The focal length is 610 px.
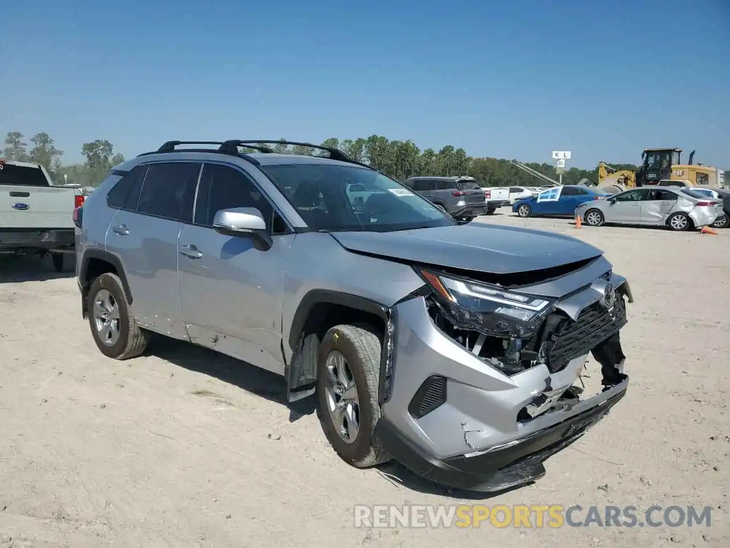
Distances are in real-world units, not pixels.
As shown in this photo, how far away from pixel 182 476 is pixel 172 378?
1.80m

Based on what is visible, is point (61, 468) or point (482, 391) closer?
point (482, 391)

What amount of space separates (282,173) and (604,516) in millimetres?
2948

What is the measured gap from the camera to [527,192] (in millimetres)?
36531

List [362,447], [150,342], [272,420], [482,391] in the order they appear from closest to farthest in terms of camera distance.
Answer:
[482,391], [362,447], [272,420], [150,342]

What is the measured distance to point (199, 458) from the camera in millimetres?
3791

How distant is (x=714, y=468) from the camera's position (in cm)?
362

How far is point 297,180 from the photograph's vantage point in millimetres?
4371

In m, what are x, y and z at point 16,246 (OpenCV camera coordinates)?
(-5.16, -0.41, 9.04)

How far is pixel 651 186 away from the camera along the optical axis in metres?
20.3

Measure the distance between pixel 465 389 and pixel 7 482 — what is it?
8.73ft

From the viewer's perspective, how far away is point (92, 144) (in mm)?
40312

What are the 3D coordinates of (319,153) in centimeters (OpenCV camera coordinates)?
(-43, -115, 580)

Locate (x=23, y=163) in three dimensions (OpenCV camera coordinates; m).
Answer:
(-6.11, -1.97, 10.91)

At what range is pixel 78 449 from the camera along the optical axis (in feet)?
12.8

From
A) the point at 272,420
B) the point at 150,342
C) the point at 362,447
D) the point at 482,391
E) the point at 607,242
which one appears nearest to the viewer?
the point at 482,391

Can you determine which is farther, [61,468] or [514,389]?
[61,468]

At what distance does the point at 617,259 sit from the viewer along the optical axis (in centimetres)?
1221

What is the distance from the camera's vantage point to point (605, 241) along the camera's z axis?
15.9 meters

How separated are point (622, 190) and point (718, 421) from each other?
29679 millimetres

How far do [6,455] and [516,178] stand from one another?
7404 centimetres

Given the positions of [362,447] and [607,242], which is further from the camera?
[607,242]

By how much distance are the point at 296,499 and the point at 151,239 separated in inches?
103
